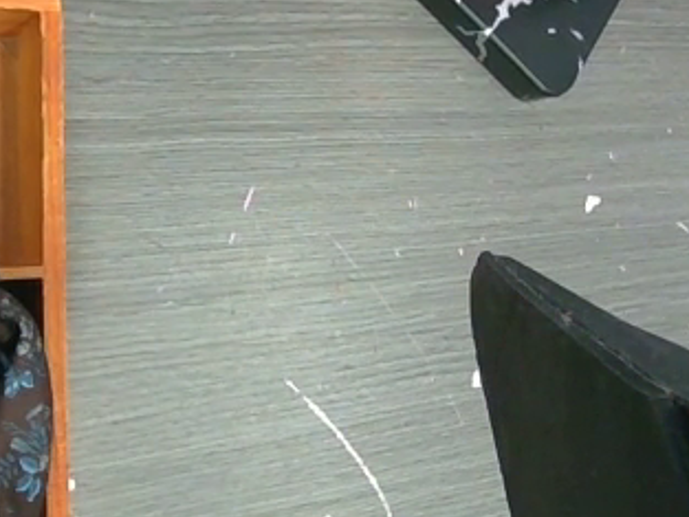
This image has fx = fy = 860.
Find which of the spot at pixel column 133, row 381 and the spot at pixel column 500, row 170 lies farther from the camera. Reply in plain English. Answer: Looks like the spot at pixel column 500, row 170.
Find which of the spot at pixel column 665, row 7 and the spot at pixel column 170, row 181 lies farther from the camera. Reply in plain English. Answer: Looks like the spot at pixel column 665, row 7.
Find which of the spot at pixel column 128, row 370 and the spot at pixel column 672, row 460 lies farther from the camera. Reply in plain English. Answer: Looks like the spot at pixel column 128, row 370.
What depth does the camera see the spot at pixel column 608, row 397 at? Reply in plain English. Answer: It's roughly 3.9 inches from the lens.
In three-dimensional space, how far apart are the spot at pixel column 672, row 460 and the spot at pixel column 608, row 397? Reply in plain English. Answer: Approximately 0.5 inches.
